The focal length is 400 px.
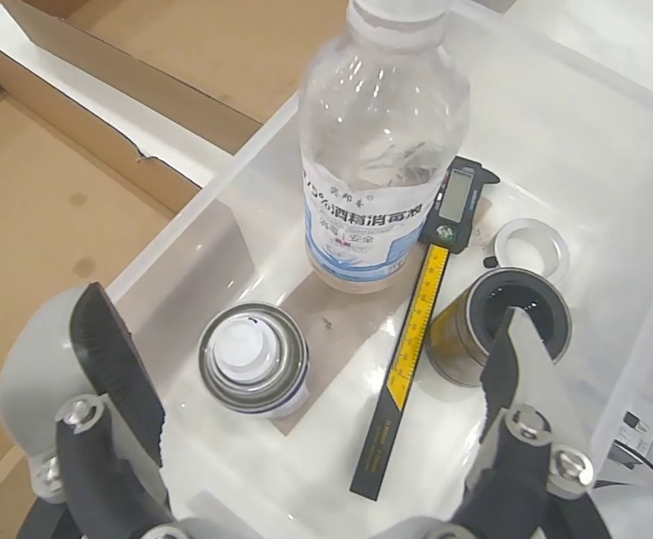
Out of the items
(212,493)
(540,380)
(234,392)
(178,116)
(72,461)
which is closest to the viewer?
(72,461)

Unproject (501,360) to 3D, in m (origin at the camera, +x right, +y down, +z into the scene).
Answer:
(0.049, 0.025, 0.111)

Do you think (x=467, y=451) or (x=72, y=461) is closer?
(x=72, y=461)

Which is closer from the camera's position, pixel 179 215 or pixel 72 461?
pixel 72 461

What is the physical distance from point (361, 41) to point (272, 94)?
22.8 cm

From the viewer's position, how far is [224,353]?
145mm

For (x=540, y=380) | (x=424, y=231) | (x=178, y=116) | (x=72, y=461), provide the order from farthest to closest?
(x=178, y=116)
(x=424, y=231)
(x=540, y=380)
(x=72, y=461)

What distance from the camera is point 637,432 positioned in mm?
825

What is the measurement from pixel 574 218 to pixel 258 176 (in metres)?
0.227

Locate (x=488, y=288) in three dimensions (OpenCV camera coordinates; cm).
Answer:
(7.7, 0.9, 19.1)

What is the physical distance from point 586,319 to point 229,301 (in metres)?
0.220

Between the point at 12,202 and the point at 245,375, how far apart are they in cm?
26.9

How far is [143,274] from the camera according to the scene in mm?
165

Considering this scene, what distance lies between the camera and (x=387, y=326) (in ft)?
0.835

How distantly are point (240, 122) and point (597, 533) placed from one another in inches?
9.81

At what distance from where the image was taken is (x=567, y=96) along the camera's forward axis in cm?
23.3

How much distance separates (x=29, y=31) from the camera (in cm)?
33.2

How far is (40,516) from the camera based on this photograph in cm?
7.3

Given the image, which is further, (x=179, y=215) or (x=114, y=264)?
(x=114, y=264)

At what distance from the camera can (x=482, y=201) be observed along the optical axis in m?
0.292

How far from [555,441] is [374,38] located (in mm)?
115

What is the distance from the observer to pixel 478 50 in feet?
0.794

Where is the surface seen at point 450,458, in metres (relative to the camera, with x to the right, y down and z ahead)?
(0.072, 0.109, 0.226)
